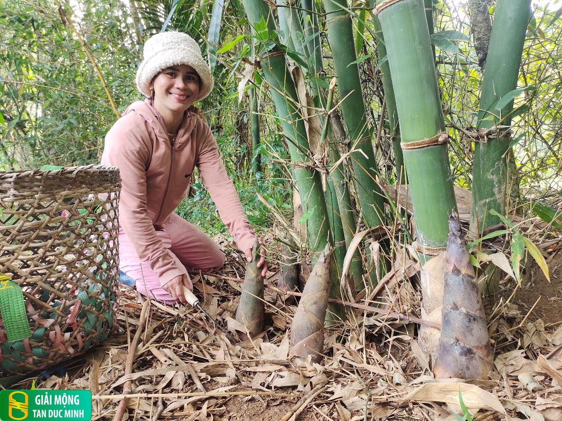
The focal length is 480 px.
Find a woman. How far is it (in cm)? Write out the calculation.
Position in the image: (168, 171)
Edge pixels: (166, 32), (173, 301)
Span in the image = √((173 - 166)² + (301 - 32)²) = 269 px
Physical span ≈ 107.8 cm
Depth = focal length × physical span / span in the image = 480 × 107.8 / 269 = 192.4 cm
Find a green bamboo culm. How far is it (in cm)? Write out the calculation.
Position in the image: (389, 103)
Edge pixels: (372, 0), (403, 183)
Span in the image = √((403 - 372)² + (183 - 0)²) = 186 px
Physical span ≈ 64.1 cm
Depth = focal length × physical span / span in the image = 480 × 64.1 / 186 = 165.4 cm
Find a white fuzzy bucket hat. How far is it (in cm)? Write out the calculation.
Position in the image: (172, 56)
Edge pixels: (143, 56), (208, 65)
Span in the image = √((208 - 143)² + (65 - 56)²) = 66 px
Physical span ≈ 24.7 cm
Depth = focal length × physical span / span in the image = 480 × 24.7 / 66 = 179.6 cm
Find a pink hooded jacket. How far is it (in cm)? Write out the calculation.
Position in the image: (167, 181)
Edge pixels: (133, 103), (184, 272)
Span in the image = √((184 - 133)² + (272 - 103)²) = 177 px
Physical span ≈ 70.4 cm
Depth = focal length × physical span / span in the image = 480 × 70.4 / 177 = 190.9 cm
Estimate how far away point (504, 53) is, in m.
1.330
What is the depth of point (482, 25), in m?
2.013
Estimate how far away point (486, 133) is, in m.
1.370
